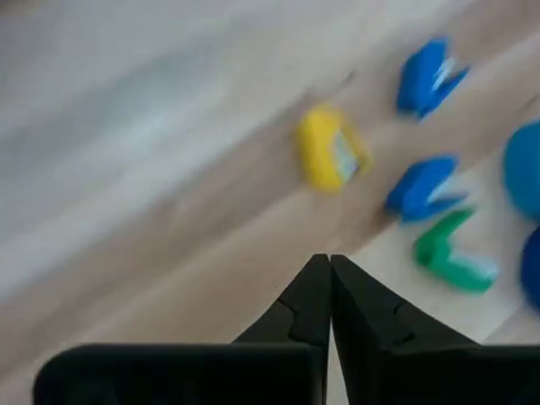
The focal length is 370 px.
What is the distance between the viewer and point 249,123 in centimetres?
18.0

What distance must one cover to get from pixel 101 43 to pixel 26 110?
1.71 inches

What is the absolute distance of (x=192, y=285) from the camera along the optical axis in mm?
171

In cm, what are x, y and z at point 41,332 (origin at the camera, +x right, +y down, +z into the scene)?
(-9.6, 5.5, 15.9)

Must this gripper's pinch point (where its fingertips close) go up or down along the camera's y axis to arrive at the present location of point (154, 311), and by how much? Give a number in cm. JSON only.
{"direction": "down", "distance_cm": 2.9}

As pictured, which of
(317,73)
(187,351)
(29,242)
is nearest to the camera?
(187,351)

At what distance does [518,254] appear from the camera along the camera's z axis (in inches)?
8.15

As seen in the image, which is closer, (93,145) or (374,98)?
(93,145)

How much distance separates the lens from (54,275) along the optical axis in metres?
0.161

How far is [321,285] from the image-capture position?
8.2 centimetres

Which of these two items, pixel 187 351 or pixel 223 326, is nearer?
pixel 187 351

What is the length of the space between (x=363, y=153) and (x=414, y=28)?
79 millimetres

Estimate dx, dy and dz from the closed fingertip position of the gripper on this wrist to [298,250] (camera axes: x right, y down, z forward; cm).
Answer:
(-0.4, 0.4, 7.4)

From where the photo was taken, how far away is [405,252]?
193 millimetres

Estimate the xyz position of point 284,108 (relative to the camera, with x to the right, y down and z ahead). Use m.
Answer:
(0.007, -0.047, 0.183)

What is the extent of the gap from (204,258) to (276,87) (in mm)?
91

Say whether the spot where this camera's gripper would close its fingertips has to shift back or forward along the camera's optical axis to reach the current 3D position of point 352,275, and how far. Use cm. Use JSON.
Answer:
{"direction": "back", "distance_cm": 2.0}

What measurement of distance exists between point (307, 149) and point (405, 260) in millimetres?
82

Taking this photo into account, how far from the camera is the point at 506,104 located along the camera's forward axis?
21.0 cm

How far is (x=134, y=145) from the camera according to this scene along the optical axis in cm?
16.9

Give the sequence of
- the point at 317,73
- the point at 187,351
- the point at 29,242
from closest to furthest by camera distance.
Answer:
the point at 187,351 → the point at 29,242 → the point at 317,73

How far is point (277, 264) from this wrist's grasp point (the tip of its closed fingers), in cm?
7.3

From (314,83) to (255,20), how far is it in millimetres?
42

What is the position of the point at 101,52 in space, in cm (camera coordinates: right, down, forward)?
(-7.5, -6.7, 16.8)

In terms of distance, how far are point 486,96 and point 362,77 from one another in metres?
0.081

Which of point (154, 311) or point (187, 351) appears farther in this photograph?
point (154, 311)

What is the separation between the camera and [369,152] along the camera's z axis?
191 millimetres
